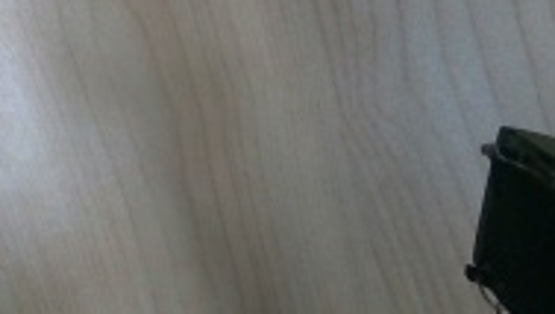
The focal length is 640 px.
From where the picture was taken, the surface at column 500, row 19 is about 16 cm away.
From where the picture was taken, the surface at column 283, row 101 is about 15 cm away.
From where the picture was taken, the surface at column 57, row 118 is about 14 cm away.
From where the picture was taken, the surface at column 380, row 48 is about 16 cm away.
